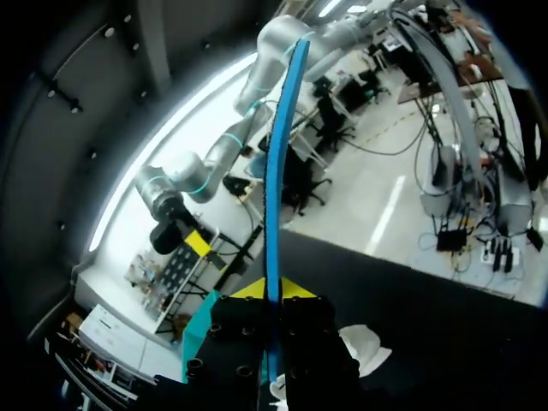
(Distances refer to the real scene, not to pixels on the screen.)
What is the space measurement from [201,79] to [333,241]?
3.26 m

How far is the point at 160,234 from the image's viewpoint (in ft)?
0.99

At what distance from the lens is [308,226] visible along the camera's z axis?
223.0 centimetres

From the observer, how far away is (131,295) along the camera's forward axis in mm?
2394

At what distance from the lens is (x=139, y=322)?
88.98 inches

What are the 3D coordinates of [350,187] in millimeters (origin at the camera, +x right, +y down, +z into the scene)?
(899, -282, 2020)

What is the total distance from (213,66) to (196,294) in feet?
13.65

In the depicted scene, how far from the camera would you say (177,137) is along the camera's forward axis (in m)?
2.69

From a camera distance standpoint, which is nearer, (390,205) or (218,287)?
(390,205)

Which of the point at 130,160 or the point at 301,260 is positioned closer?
the point at 301,260

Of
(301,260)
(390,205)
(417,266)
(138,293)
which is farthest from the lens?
(138,293)

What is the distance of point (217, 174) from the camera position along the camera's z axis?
0.55m

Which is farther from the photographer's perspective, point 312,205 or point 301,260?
point 312,205

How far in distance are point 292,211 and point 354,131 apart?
1914mm

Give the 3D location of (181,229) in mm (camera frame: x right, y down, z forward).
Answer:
(-152, 30, 266)

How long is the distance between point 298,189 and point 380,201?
1.14 meters

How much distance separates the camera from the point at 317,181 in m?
2.84

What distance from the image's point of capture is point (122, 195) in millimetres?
2384

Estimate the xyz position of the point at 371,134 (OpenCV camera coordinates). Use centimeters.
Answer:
(149.8, -120.0, 236.2)

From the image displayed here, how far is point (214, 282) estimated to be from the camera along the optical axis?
9.808 feet

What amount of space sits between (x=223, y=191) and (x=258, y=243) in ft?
3.58

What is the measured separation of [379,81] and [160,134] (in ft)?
15.49

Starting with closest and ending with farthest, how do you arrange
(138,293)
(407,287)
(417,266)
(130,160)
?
(407,287)
(417,266)
(130,160)
(138,293)
